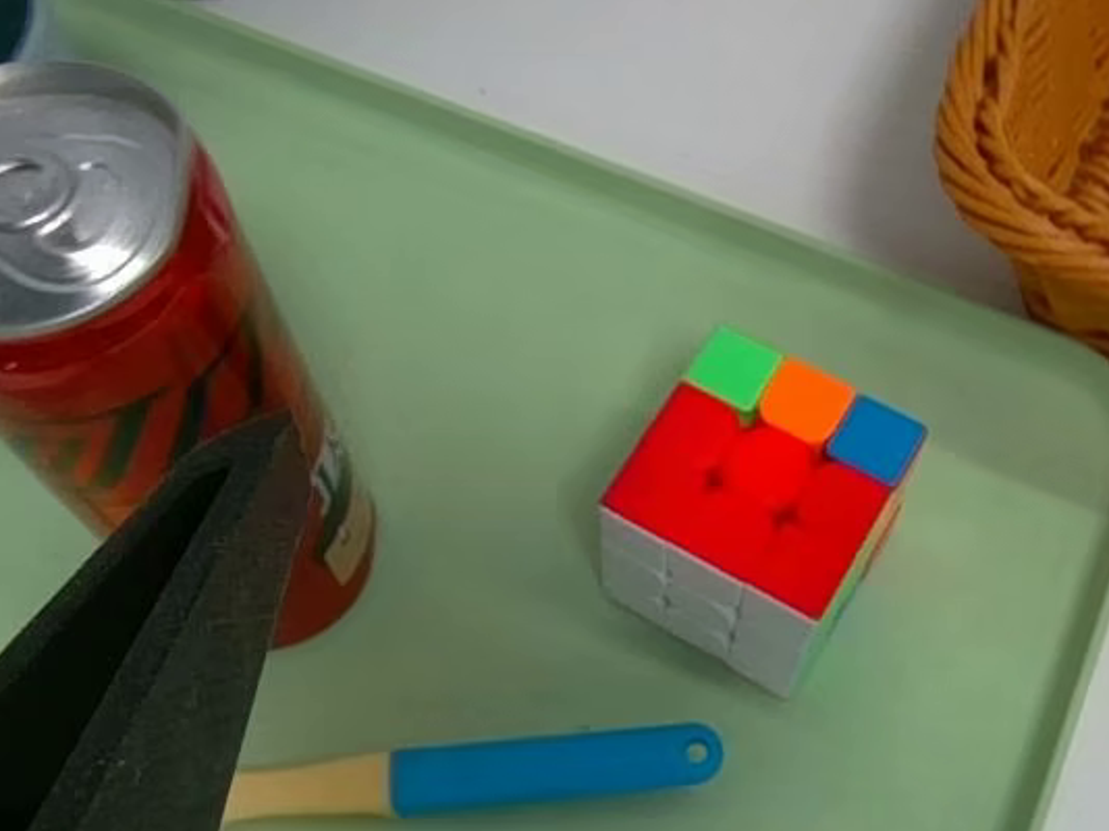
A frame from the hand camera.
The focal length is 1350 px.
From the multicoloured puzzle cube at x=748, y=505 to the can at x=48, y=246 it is 15cm.
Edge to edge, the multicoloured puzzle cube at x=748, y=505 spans 6cm.
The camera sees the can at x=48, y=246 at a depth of 21cm.
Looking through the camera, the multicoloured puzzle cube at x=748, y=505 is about 30cm away.
